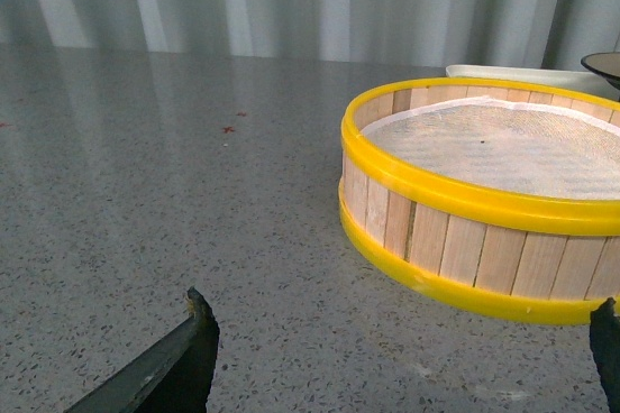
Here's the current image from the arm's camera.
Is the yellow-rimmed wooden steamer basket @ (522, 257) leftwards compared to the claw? No
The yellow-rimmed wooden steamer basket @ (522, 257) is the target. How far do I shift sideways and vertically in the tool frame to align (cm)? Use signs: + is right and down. 6.5, 4.2
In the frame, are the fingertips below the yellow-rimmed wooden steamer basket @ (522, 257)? Yes
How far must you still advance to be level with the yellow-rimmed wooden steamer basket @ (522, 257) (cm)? 9.0
